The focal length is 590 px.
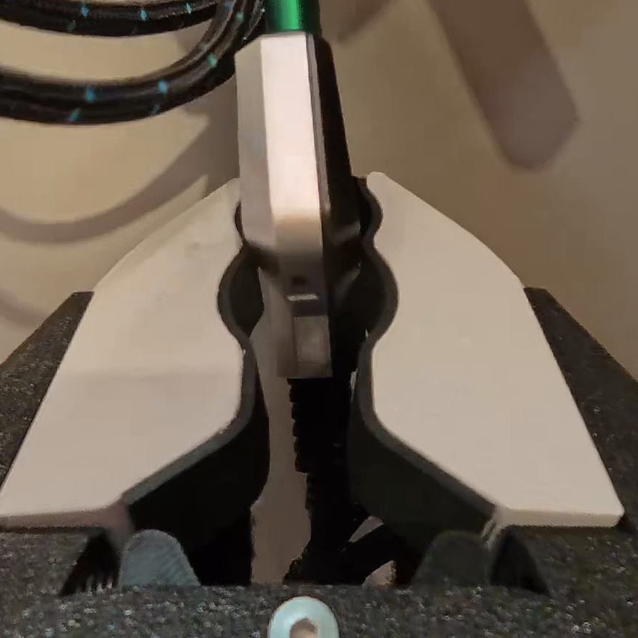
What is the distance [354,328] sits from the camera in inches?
4.45

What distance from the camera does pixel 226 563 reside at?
207 millimetres

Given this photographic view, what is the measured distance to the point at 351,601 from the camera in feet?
0.185

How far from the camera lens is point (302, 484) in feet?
0.704

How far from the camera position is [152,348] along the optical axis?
3.33 inches

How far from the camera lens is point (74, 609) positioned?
5.5 centimetres

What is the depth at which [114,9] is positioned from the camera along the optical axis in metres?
0.107

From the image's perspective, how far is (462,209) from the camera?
0.231 metres

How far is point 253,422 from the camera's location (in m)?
0.078
